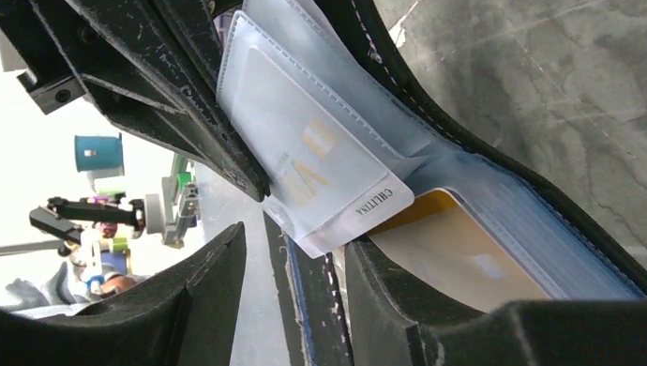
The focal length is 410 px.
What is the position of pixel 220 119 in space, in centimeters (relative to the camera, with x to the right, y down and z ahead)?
(-3.3, -2.0, 12.8)

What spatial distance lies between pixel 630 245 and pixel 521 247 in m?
0.043

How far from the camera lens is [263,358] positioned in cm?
45.8

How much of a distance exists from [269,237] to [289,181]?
0.288m

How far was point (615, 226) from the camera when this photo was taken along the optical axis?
0.127 meters

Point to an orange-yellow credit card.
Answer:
(458,241)

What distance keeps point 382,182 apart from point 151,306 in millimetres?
59

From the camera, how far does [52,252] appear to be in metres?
2.472

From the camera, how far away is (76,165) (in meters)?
2.486

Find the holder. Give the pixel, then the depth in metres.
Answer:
(308, 316), 0.341 metres

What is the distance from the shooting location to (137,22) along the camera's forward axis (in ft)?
0.385

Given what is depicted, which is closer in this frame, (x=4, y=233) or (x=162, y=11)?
(x=162, y=11)

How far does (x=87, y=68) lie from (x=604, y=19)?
6.78 inches

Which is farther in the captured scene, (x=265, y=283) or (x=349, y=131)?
(x=265, y=283)

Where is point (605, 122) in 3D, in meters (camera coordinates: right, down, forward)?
(0.087, -0.019, 0.128)

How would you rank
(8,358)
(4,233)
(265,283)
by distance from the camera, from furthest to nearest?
(4,233) → (265,283) → (8,358)

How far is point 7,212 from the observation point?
2.421m

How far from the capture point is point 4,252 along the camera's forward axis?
2371 mm

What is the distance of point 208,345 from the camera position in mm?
87
